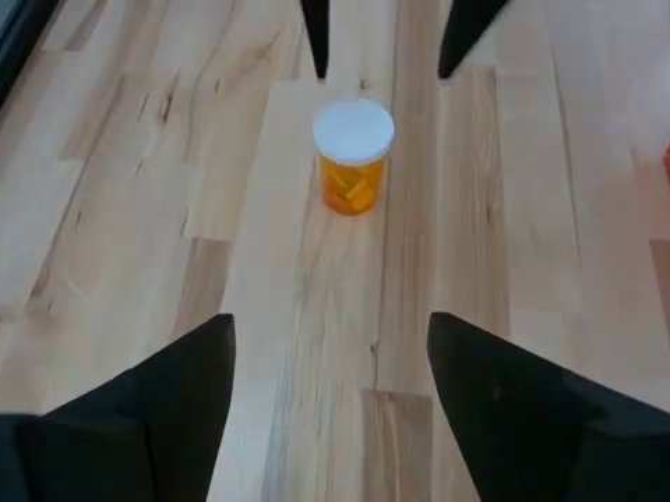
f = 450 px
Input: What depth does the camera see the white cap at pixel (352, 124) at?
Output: 25.7 cm
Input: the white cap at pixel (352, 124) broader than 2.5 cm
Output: yes
